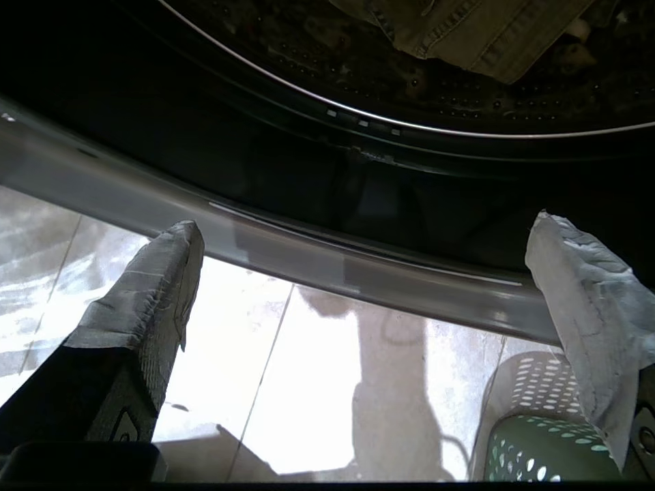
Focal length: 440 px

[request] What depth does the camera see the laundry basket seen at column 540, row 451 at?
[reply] about 48.9 centimeters
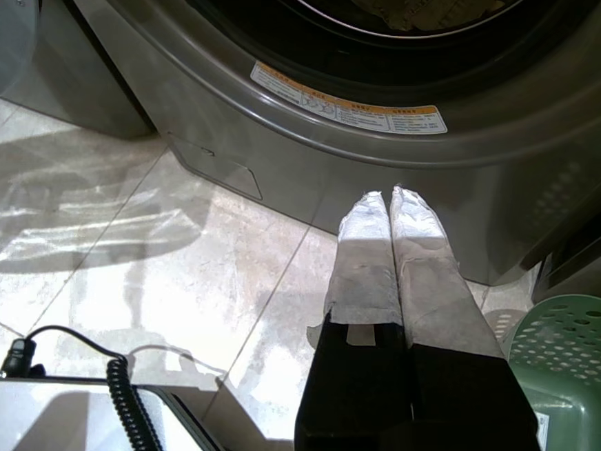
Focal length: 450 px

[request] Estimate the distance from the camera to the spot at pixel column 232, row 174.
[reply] about 76.3 centimeters
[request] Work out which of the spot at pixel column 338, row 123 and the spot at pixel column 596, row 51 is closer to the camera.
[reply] the spot at pixel column 596, row 51
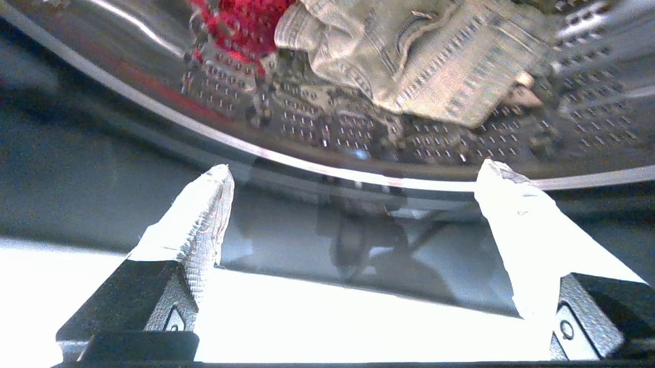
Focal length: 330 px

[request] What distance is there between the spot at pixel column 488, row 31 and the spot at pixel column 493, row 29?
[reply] about 0.5 centimeters
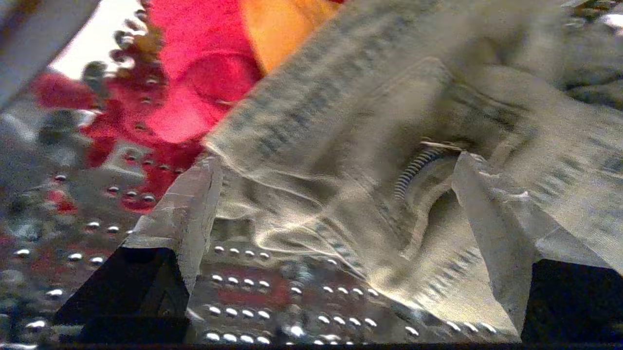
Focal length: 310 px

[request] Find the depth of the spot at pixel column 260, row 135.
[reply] about 15.4 centimeters
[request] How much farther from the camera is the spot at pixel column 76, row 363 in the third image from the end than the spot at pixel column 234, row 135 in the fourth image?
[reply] 61.5 centimeters
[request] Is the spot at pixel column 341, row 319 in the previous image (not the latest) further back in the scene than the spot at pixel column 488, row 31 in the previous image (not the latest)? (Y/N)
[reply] Y
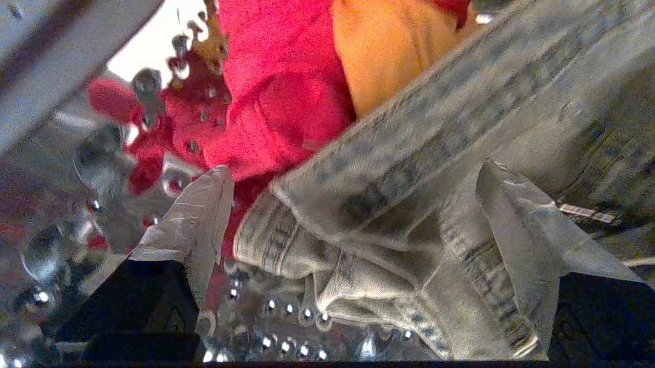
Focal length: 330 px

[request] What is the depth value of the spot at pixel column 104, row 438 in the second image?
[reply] about 47.4 centimeters
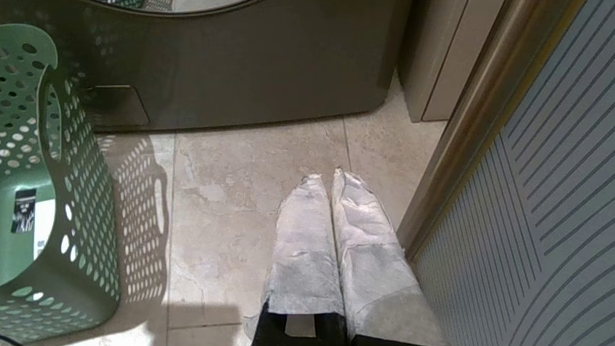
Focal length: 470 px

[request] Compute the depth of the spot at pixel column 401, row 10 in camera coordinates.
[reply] about 74.8 centimeters
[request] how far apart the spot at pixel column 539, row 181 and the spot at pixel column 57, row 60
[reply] about 56.3 centimeters
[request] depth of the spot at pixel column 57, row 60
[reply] about 59.1 centimeters
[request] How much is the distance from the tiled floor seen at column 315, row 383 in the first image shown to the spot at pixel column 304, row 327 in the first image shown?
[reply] about 8.3 centimeters
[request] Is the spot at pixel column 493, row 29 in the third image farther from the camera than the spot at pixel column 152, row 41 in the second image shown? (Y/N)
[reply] N
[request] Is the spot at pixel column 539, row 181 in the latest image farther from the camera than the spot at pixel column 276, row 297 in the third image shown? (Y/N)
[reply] N
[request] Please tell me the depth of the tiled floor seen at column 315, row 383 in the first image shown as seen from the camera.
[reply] about 65.4 centimeters
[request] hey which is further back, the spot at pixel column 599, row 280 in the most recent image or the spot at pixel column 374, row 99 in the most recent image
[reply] the spot at pixel column 374, row 99 in the most recent image
